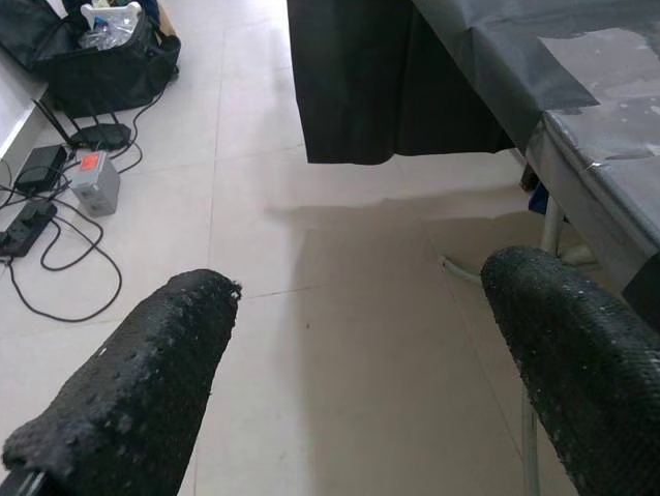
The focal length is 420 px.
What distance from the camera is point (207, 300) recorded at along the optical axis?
87 millimetres

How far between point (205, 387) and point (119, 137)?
1569 mm

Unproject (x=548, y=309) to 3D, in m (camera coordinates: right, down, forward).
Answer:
(0.041, 0.011, 0.078)

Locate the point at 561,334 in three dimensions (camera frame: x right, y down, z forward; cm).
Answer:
(4.0, 1.5, 7.3)

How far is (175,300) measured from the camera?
7.9 cm

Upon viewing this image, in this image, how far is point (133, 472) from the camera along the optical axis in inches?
2.38

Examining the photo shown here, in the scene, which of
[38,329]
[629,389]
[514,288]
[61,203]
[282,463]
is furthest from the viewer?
[61,203]

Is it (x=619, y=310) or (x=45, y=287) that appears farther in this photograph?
(x=45, y=287)

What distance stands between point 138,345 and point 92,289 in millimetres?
1119

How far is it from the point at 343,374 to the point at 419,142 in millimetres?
489

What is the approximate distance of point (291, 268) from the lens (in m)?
1.024

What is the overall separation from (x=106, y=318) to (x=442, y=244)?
0.807m

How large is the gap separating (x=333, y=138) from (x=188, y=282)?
2.692 feet

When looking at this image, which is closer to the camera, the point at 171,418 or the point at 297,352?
the point at 171,418

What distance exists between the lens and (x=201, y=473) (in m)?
0.756

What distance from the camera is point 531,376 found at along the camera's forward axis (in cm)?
8.2

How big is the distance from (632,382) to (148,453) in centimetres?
7.1

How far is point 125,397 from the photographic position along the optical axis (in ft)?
0.197

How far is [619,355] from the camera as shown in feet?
0.208

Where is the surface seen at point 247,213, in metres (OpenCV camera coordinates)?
(-0.227, -0.091, 1.161)

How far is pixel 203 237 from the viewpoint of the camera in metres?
1.114

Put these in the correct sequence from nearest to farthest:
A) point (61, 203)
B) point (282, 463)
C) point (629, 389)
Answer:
point (629, 389)
point (282, 463)
point (61, 203)

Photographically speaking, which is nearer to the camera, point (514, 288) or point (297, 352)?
point (514, 288)
